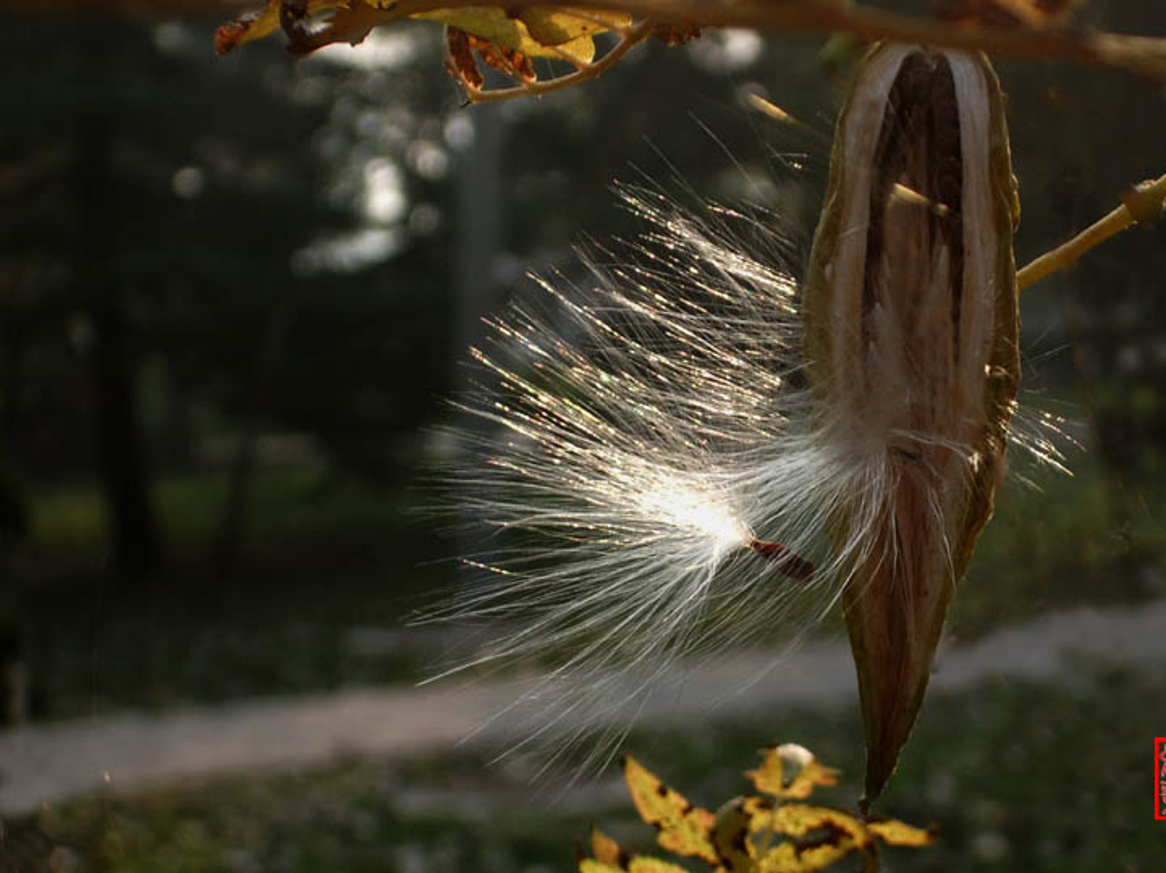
Which is farther away in this picture, the thin twig seen at x=1152, y=189 or the surface at x=806, y=154?
Answer:
surface at x=806, y=154
What is the distance between the camera and the seed pod seen at x=914, y=361? Use inches. Just the number.
Answer:
9.5
What distance is the yellow leaf seen at x=508, y=33 from the camera at? Use inches. Just the number.
Answer:
10.4
depth of the surface at x=972, y=125
Use inches. Just the number.
Answer:
9.4
How far do you reckon the yellow leaf seen at x=508, y=33 is from the surface at x=806, y=154? Use inches. Just the number.
Answer:
2.0
Could you work out the distance between the seed pod seen at x=914, y=361 and the thin twig seen at x=1152, y=189? Use inches. Just the number.
Answer:
1.4
Taking depth into account, what's the distance between the surface at x=972, y=125 and the surface at x=650, y=662? Use inches. Just the number.
Answer:
3.1
How far does the camera sit from the surface at x=914, y=340? Use inches. Just the number.
Answer:
9.5
